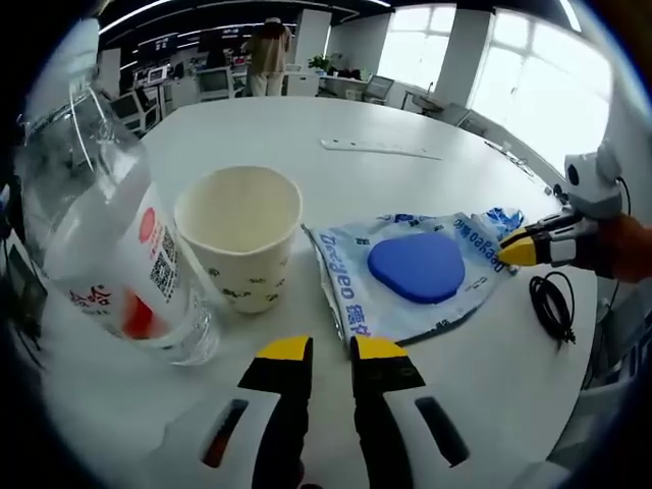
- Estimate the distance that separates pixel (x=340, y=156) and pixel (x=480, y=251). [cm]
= 25.2
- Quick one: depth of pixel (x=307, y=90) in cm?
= 240.5
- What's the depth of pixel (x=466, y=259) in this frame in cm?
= 20.1
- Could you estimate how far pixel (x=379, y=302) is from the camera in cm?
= 15.3
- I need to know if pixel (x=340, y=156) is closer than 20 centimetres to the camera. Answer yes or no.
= No
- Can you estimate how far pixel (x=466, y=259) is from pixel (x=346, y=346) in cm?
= 16.0
